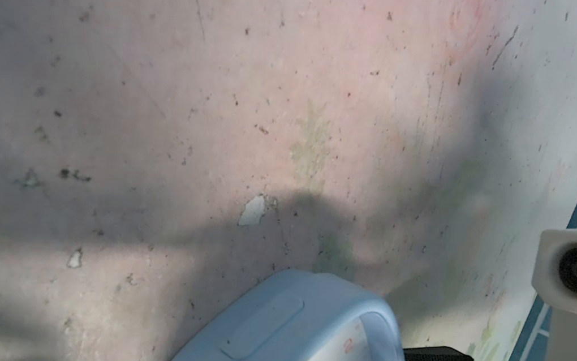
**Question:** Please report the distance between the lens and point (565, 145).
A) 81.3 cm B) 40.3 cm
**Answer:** B)

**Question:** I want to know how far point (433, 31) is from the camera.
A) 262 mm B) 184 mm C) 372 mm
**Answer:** B)

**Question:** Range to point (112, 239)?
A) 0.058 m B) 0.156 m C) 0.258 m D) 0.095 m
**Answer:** D)

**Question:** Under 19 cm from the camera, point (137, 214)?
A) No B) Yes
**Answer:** B)

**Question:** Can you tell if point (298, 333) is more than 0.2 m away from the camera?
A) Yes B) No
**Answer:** B)

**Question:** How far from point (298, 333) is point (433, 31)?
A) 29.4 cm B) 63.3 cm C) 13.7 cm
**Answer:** C)

